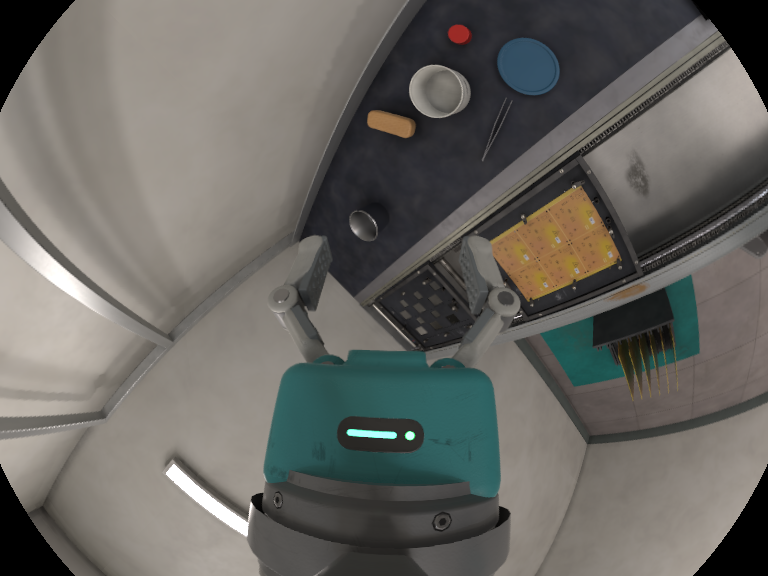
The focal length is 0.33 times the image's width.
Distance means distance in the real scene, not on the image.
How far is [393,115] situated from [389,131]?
1.26 inches

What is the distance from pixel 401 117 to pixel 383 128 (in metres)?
0.042

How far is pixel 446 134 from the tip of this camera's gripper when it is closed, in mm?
378

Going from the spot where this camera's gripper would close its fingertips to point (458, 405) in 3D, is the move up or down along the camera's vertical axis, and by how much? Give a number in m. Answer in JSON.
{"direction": "down", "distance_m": 0.045}

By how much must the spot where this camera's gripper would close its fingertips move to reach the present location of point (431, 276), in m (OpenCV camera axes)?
(0.116, -0.012, 0.523)

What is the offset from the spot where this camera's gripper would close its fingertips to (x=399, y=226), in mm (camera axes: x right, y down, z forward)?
(31, -127, 468)

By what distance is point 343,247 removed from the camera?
2.511 feet

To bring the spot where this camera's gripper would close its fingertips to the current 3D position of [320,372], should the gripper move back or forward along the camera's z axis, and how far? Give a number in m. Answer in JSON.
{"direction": "back", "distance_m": 0.059}

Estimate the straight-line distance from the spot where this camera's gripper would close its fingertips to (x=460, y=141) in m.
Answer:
0.372

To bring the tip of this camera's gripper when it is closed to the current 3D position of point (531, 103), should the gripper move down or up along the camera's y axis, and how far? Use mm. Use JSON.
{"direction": "up", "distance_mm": 259}

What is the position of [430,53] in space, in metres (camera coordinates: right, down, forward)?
(0.076, -0.386, 0.288)

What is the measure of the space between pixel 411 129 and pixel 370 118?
8.6cm

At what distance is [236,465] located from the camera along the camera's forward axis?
628 mm

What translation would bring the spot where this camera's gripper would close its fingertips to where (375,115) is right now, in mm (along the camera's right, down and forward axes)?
(-21, -298, 274)

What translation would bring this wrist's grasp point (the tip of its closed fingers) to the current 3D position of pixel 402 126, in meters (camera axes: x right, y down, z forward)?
(0.027, -0.264, 0.264)

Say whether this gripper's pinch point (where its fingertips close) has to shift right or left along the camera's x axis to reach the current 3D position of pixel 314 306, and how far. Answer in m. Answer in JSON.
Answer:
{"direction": "left", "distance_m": 0.034}

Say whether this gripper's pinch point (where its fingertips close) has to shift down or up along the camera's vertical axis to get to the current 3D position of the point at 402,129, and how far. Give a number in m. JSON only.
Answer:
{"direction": "up", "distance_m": 0.260}

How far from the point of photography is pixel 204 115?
26.1 cm

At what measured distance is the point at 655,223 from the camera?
307 mm

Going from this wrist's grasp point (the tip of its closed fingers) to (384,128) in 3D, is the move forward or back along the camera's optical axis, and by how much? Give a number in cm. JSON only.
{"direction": "forward", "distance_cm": 28.4}
